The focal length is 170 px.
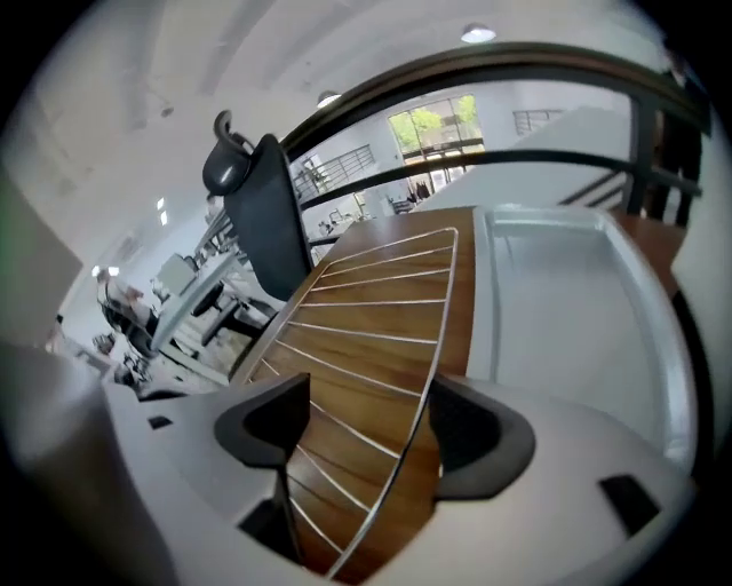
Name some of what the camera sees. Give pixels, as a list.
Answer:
- tray (562, 299)

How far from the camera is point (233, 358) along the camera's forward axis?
4.067 ft
